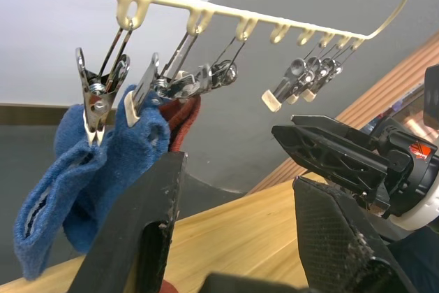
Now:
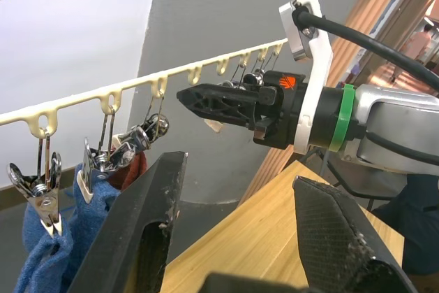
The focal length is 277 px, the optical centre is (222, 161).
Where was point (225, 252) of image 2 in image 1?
[226, 232]
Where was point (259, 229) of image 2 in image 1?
[264, 222]
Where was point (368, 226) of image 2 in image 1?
on the gripper
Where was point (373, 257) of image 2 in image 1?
on the gripper
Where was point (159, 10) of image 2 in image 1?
out of view
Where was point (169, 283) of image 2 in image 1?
hidden
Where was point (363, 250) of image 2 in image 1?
on the gripper
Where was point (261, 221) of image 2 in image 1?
[268, 215]
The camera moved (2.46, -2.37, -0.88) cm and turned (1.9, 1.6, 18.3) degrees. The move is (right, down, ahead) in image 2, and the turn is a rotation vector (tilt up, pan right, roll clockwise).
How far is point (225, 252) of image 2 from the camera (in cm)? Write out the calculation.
In image 1: (226, 232)
Lens distortion: small
Corrected for the turn = (226, 232) rotated by (-1.9, -1.6, -18.3) degrees = (242, 238)
Shift in x = 242 - 225 = 17 px
Pixels from centre = 242 - 222 = 20 px
Depth = (focal length * move right - pixels from centre * move ahead) / shift = (277 * 2.46 - 20 * (-0.88)) / 17 = (681.42 - (-17.6)) / 17 = 699.02 / 17 = 41.1 cm
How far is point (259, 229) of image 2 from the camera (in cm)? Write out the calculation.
In image 1: (264, 222)
Lens distortion: small
Corrected for the turn = (264, 222) rotated by (-1.9, -1.6, -18.3) degrees = (275, 216)
Shift in x = 275 - 259 = 16 px
Pixels from centre = 275 - 222 = 53 px
Depth = (focal length * move right - pixels from centre * move ahead) / shift = (277 * 2.46 - 53 * (-0.88)) / 16 = (681.42 - (-46.64)) / 16 = 728.06 / 16 = 45.5 cm
